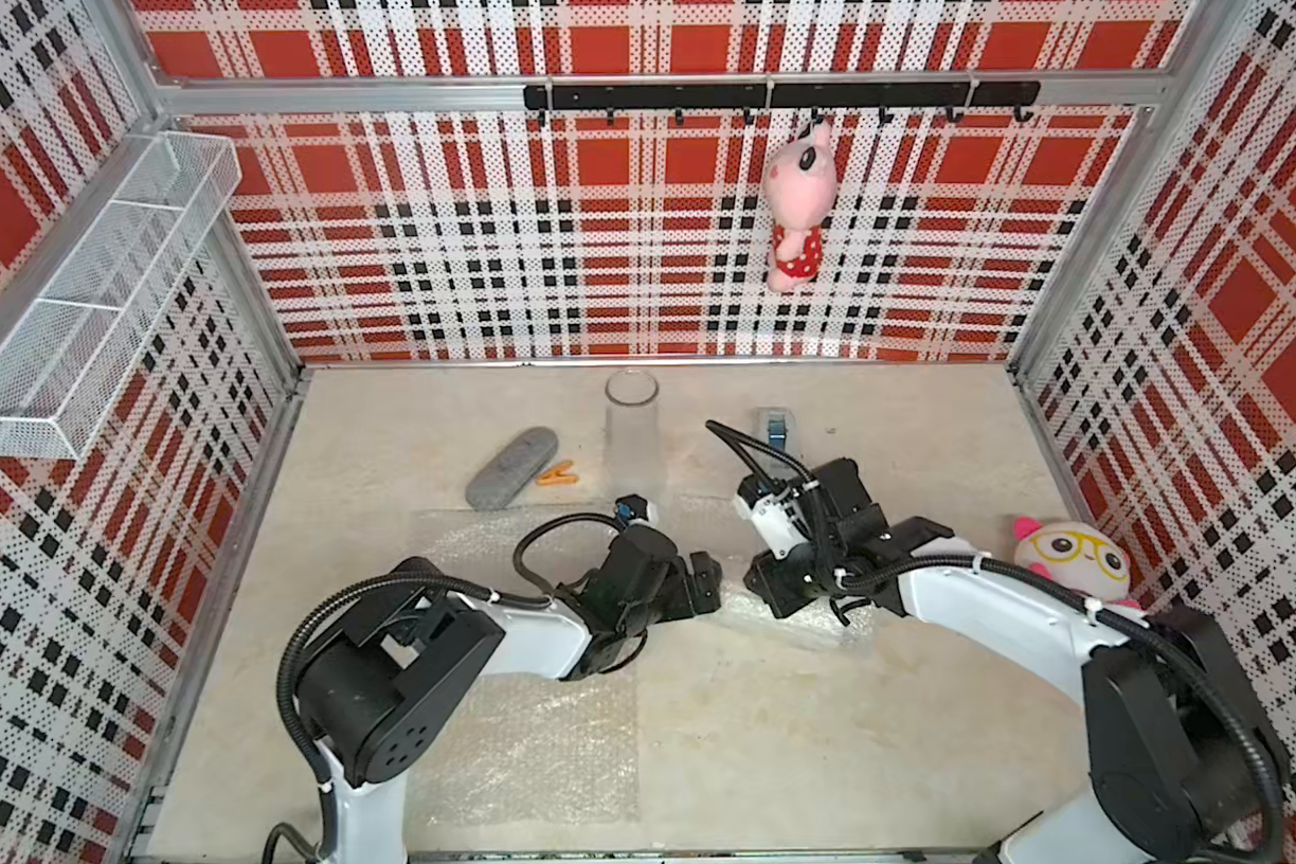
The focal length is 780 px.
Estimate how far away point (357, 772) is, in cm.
49.8
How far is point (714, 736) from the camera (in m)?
0.869
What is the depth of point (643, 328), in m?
1.264
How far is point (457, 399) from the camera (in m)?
1.224
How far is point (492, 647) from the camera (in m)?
0.534
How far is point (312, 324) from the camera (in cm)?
122.1
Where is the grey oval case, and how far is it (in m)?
(511, 466), 1.074 m
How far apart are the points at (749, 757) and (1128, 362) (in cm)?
72.0
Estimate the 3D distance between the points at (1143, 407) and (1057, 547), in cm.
23.5
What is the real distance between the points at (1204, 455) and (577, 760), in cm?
79.4
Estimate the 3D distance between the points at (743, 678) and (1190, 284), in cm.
70.2
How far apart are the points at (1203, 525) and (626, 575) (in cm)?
68.1
